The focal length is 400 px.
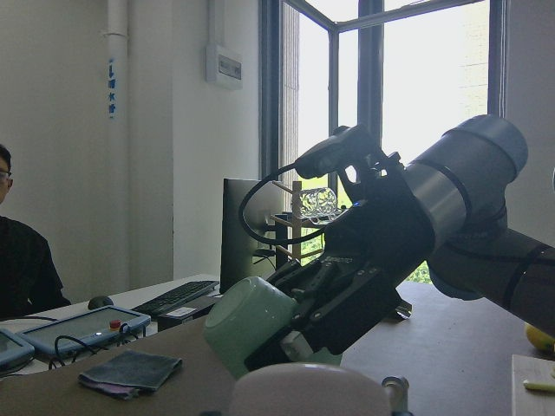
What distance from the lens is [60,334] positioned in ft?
3.49

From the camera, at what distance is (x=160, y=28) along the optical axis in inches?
95.91

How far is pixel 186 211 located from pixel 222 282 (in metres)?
1.52

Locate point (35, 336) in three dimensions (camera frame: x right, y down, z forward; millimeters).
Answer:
(-630, 329, 1046)

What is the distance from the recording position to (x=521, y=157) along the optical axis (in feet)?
1.23

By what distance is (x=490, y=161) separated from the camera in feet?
1.19

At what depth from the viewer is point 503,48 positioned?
7.342ft

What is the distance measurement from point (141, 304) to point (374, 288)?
125.4cm

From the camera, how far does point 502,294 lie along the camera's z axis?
0.39 metres

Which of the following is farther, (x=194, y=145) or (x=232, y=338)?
(x=194, y=145)

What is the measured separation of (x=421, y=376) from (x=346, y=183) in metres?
0.48

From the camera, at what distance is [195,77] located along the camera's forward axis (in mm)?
2588

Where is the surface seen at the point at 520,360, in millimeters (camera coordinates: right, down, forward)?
(435, 270, 720)

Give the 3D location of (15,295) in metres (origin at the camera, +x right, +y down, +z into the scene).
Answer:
(-0.981, 0.316, 1.500)

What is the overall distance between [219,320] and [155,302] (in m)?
1.20

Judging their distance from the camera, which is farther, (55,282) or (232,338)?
(55,282)

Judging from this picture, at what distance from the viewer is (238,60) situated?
9.423 ft

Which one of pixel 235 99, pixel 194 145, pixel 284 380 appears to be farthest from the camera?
pixel 235 99

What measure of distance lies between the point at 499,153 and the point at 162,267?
235.9cm

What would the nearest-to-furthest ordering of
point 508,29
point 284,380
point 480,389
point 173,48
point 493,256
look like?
point 284,380
point 493,256
point 480,389
point 508,29
point 173,48

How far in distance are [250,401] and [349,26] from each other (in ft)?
5.07

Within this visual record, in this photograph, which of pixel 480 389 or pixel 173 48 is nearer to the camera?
pixel 480 389

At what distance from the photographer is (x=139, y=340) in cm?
84.2
